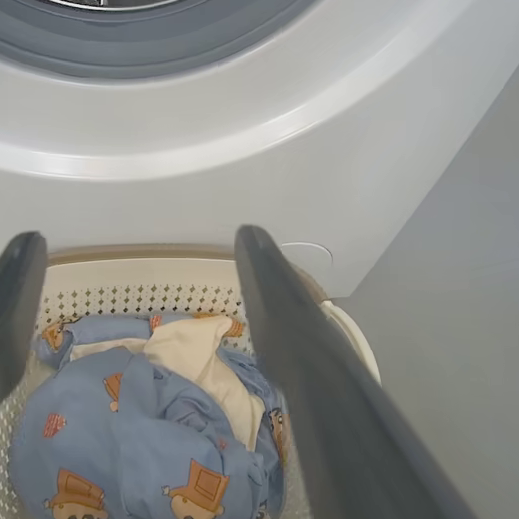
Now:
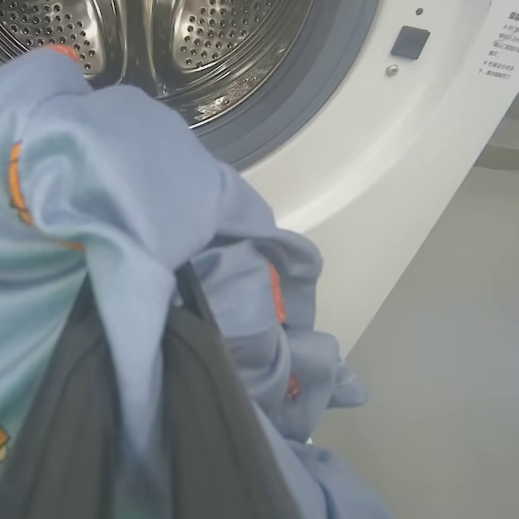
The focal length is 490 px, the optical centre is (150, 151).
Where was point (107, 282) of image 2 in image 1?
moved
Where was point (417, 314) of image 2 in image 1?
[451, 188]
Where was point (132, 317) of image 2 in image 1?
moved
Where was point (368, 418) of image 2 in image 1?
[410, 299]
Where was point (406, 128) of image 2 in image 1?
out of view
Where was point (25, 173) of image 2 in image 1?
moved
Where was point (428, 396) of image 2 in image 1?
[470, 270]
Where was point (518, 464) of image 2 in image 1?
out of view
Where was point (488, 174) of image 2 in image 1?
hidden
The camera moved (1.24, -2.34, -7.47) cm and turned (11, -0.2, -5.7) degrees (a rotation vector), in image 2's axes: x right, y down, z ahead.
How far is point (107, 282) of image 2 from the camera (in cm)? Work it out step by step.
Match in image 1: it moved, so can't triangulate
Depth ≈ 7.2 cm
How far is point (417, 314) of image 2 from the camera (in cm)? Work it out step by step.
Match in image 1: (451, 188)
Lens distortion: too large to triangulate
Depth ≈ 75.6 cm
